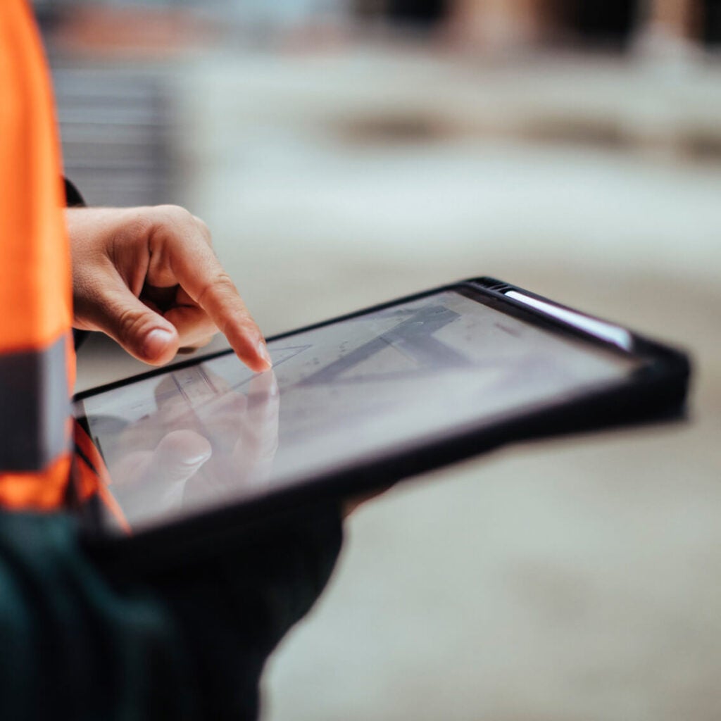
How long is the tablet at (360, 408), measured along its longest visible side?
0.245 m
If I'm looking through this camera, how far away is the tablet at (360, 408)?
0.511 m
